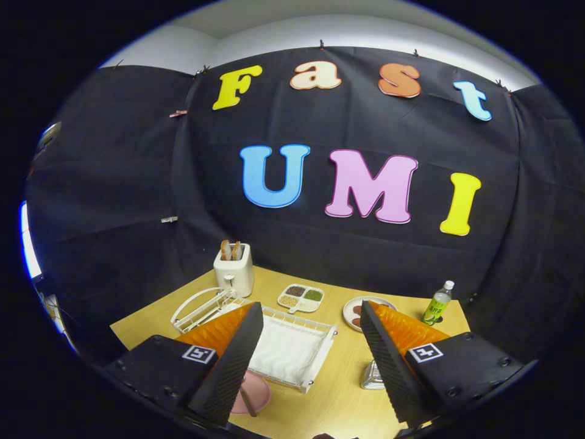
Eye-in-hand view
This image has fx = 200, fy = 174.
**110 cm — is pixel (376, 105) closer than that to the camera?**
Yes.

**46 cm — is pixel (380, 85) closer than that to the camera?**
No.

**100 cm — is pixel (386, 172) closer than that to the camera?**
Yes.

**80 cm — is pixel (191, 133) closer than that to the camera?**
No.

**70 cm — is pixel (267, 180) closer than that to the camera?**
No.

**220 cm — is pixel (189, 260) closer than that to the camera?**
Yes.

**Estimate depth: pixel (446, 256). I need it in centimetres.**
67.9

